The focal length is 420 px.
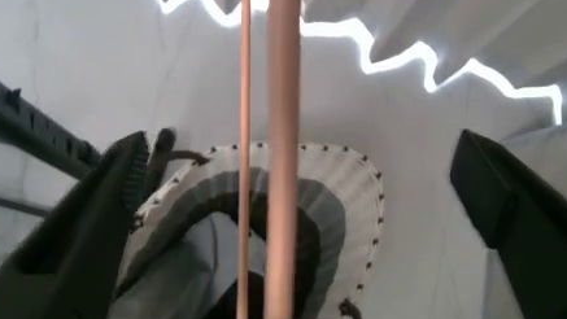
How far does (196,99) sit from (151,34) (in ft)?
0.709

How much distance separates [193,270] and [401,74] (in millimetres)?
756

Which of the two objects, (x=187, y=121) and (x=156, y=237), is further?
(x=187, y=121)

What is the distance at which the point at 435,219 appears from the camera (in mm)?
1099

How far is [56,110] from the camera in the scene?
1033 mm

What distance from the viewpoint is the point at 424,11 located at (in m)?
0.970

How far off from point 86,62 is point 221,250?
1.964 feet

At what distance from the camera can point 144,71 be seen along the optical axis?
1081 millimetres

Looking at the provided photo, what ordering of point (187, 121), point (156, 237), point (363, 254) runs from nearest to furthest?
1. point (363, 254)
2. point (156, 237)
3. point (187, 121)

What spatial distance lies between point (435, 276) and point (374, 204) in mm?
538

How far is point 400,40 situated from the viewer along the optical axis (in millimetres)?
1090

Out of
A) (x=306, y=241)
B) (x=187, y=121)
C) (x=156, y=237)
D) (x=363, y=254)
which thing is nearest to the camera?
(x=363, y=254)

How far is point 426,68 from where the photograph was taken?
117.8cm

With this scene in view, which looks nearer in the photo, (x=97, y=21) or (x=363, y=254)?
(x=363, y=254)

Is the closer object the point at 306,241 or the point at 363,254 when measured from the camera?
the point at 363,254

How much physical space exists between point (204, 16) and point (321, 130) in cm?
44.2

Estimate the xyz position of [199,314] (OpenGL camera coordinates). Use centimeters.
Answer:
(-18.6, -33.9, -91.2)

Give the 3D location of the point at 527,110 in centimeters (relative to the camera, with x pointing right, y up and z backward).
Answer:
(68.2, 13.6, -118.9)

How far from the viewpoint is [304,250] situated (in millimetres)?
939

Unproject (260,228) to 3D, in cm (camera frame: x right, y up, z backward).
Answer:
(-5.6, -16.0, -96.7)

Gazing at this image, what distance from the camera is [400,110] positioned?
3.801 feet

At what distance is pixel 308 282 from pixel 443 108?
24.58 inches

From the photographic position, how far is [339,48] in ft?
3.795
